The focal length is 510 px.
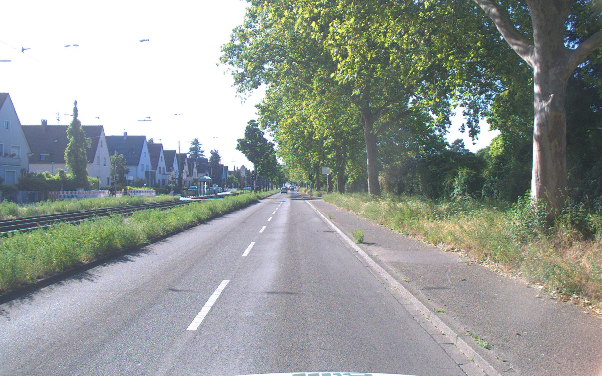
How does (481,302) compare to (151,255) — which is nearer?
(481,302)

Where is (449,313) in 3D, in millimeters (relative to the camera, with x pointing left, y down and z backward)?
(-1736, 1482, -6106)

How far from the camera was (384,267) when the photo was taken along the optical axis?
31.7ft

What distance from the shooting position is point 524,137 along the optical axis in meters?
31.5

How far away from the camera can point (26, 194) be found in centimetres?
5007

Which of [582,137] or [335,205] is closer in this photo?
[582,137]

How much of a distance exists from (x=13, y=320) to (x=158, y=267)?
13.1ft

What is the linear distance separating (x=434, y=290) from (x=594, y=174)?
1241cm

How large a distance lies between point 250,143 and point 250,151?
1.29m

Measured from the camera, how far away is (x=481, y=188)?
2935cm

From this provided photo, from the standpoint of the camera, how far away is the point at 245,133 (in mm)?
74941

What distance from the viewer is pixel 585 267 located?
720 centimetres

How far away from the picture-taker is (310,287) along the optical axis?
8.15 metres

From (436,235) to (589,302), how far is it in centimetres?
662

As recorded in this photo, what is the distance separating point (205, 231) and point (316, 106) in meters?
11.8

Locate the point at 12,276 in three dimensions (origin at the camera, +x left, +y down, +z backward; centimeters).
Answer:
(423, 126, -729)

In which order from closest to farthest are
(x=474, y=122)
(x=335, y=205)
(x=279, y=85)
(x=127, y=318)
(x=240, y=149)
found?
1. (x=127, y=318)
2. (x=474, y=122)
3. (x=279, y=85)
4. (x=335, y=205)
5. (x=240, y=149)

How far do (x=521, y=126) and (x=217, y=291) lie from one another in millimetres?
26756

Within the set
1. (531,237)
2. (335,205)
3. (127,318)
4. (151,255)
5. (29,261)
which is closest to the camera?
(127,318)

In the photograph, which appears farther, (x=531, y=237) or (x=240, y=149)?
(x=240, y=149)

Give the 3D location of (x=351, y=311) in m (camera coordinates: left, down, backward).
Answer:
(-0.60, 1.58, -6.64)

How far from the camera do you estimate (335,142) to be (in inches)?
1412

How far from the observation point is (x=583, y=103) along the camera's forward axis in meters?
16.4
